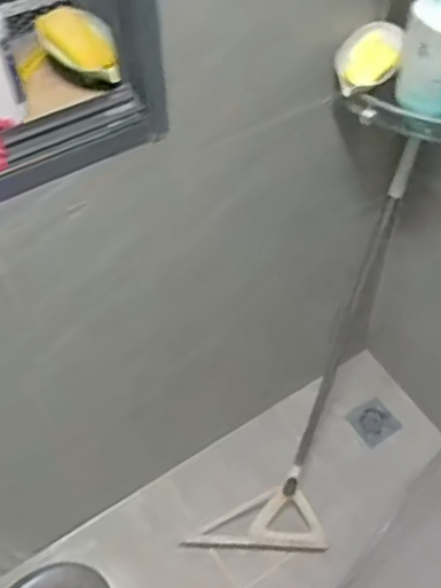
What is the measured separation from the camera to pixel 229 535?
5.228 feet

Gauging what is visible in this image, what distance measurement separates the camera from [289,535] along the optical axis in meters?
1.613

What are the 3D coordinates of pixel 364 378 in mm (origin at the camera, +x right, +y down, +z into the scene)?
(375, 218, 1860)

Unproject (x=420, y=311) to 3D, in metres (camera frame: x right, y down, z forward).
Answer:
(0.425, 0.036, 1.501)

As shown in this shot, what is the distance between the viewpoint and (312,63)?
3.175 feet

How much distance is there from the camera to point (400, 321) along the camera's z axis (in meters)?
1.586

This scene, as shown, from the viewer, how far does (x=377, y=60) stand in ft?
3.212

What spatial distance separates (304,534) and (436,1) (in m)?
1.183

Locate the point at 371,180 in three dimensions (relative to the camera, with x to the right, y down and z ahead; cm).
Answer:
(27.6, -20.8, 129.2)

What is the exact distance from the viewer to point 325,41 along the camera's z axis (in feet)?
3.111

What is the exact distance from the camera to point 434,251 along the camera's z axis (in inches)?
56.63

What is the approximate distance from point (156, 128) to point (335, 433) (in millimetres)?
1068

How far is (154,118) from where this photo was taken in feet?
2.977

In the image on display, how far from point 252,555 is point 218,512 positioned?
133mm

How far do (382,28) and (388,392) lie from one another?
1.087 metres

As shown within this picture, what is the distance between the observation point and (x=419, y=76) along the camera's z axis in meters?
0.942
